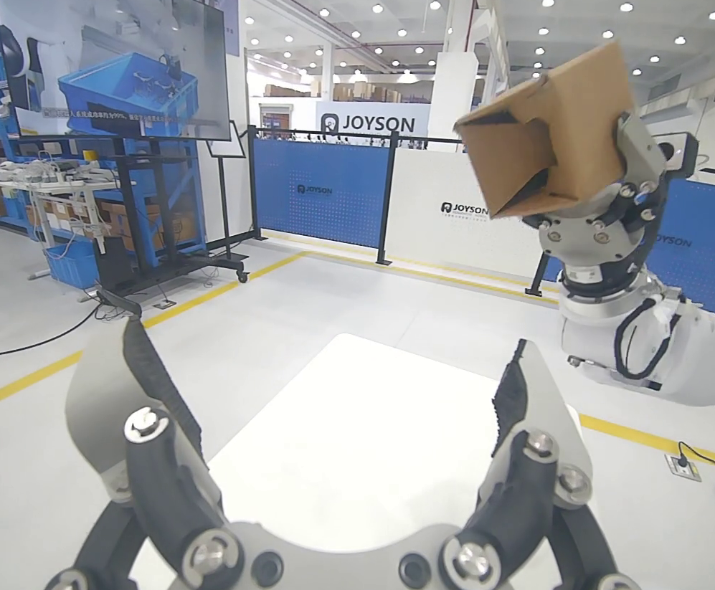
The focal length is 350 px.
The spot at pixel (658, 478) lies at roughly 1.3m from the camera.
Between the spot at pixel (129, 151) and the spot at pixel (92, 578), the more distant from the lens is the spot at pixel (129, 151).
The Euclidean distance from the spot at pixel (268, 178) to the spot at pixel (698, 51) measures 6.4m.
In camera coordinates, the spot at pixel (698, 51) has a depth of 4.8m.
